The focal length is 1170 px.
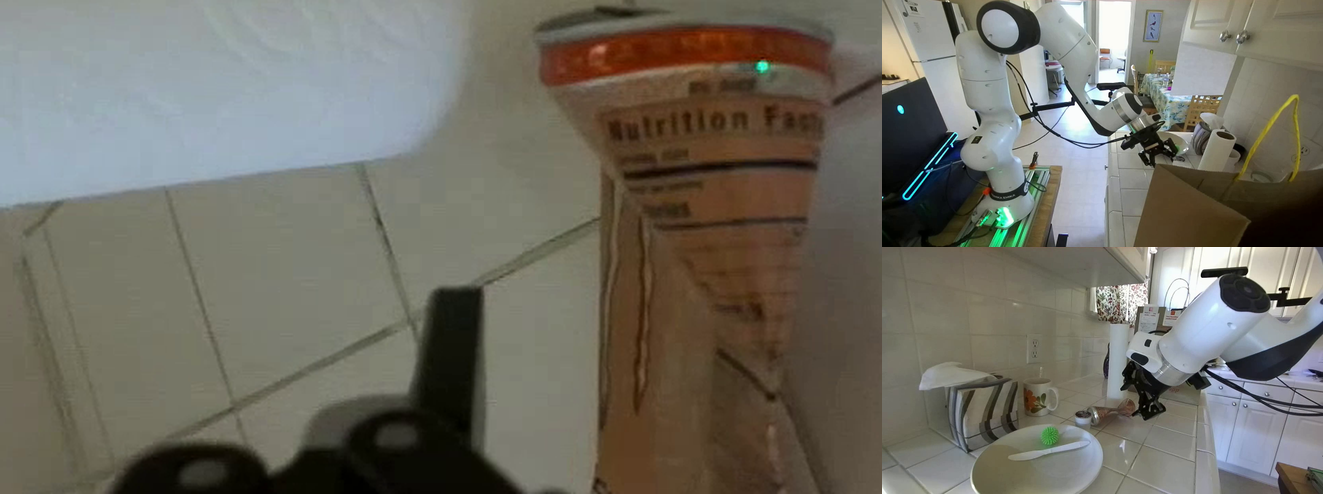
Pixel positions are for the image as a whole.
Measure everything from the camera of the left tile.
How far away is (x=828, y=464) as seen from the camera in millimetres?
237

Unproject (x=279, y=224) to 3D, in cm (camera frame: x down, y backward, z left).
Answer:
(-0.7, -37.9, 5.1)

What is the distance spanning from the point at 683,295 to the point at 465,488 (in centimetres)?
10.7

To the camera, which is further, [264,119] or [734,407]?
[264,119]

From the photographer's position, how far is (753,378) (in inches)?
7.38

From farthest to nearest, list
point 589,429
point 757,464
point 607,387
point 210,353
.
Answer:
point 210,353, point 589,429, point 607,387, point 757,464

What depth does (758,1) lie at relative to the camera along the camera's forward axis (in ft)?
0.76

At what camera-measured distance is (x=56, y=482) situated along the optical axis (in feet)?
1.70

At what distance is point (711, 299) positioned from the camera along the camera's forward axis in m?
0.19

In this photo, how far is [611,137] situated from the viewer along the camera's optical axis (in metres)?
0.20

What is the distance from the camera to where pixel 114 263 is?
47.4cm

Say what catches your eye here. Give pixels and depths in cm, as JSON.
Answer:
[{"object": "can", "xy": [723, 153], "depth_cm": 18.4}]

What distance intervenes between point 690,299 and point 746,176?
1.24 inches

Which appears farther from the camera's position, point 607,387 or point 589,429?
point 589,429

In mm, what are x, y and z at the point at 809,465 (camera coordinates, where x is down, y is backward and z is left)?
(46, -240, -77)

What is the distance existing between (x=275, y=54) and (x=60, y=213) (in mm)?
324

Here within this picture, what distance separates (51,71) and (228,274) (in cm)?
22.7

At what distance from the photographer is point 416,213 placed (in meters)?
0.33
